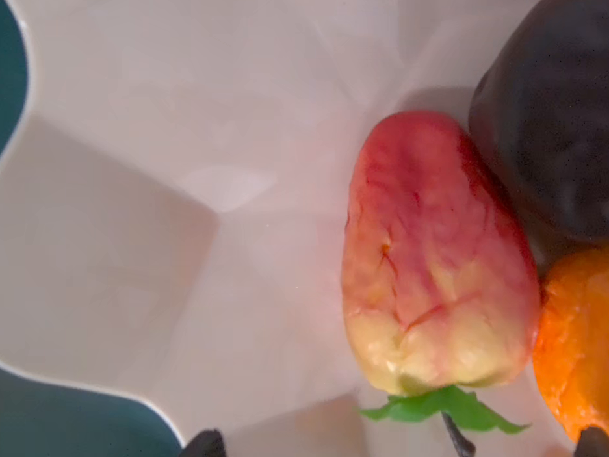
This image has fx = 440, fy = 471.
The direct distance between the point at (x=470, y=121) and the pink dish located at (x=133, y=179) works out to 0.088 meters.
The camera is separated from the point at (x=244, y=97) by 0.124 meters.
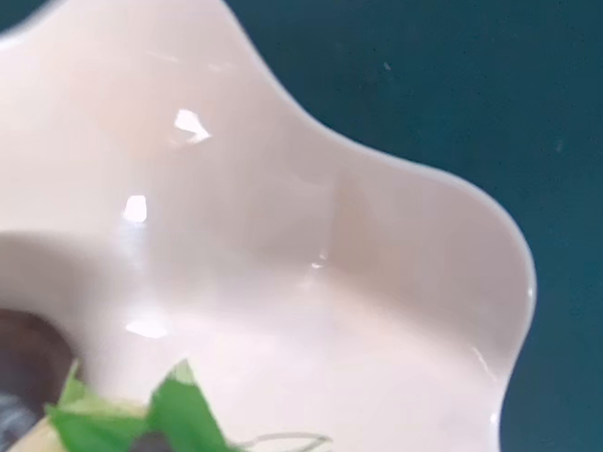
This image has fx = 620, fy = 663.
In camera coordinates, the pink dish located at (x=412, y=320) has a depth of 0.179 meters.
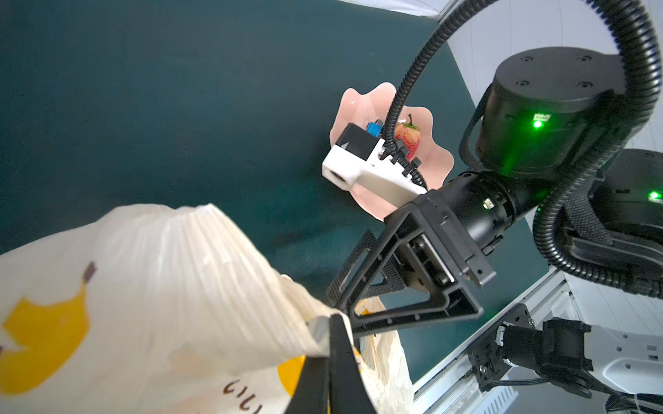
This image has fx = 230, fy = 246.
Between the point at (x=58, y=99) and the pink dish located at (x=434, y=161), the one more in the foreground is the point at (x=58, y=99).
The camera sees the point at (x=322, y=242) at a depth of 0.358 meters.
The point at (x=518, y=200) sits 0.169 meters from the camera.
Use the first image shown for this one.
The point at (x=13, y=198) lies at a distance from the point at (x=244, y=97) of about 0.056 meters.
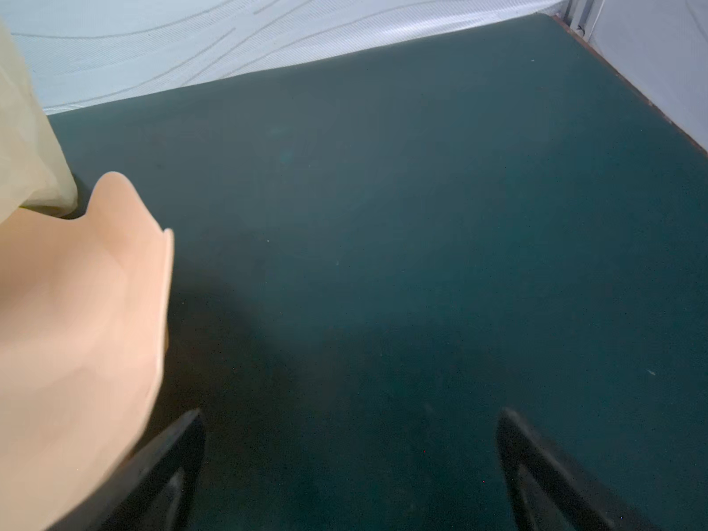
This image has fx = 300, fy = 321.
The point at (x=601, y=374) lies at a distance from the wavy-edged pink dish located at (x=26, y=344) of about 0.333 meters.
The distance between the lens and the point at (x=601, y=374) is 0.153 meters.
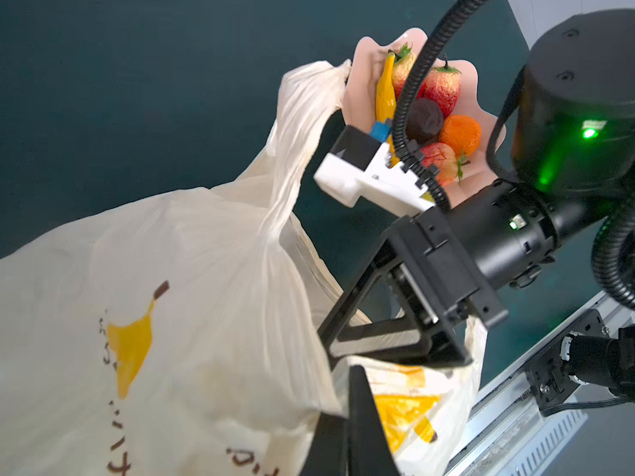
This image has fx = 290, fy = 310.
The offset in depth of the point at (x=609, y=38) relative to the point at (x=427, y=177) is -0.069 meters.
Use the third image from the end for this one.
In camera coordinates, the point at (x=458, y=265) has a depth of 0.140 meters.
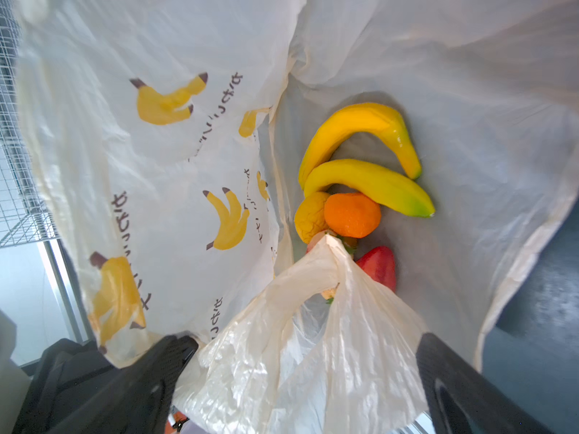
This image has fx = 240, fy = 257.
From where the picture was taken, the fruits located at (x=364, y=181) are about 0.250 meters away.
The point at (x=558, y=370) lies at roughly 0.166 meters from the camera.
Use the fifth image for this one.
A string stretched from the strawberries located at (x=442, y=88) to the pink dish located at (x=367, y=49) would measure 0.112 meters.
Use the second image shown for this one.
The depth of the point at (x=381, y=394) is 0.187 meters.
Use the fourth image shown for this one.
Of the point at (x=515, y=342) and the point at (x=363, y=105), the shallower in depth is the point at (x=515, y=342).
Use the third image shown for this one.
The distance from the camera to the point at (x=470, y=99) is 0.631 meters.
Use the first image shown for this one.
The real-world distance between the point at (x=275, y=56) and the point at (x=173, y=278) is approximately 0.063 meters.
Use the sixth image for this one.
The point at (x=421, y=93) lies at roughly 0.210 meters from the camera.
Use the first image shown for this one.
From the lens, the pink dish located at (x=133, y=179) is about 0.120 meters away.
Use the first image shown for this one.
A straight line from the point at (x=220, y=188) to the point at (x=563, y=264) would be 0.096 meters long.
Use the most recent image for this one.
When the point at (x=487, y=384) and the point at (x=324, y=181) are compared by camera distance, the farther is the point at (x=324, y=181).
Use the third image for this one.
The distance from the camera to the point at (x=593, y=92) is 0.119 meters.
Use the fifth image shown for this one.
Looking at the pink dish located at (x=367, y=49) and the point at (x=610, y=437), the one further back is the point at (x=610, y=437).
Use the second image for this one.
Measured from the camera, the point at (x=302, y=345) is 0.196 meters away.
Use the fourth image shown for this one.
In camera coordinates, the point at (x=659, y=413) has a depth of 0.143 meters.
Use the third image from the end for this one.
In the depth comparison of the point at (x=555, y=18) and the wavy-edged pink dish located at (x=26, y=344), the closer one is the wavy-edged pink dish located at (x=26, y=344).
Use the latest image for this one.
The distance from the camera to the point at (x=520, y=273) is 0.174 meters.
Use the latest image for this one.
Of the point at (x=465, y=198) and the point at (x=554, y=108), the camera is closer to the point at (x=554, y=108).
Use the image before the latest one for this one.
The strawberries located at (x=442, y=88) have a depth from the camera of 0.368 meters.
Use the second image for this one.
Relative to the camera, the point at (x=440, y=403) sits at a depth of 0.178 meters.
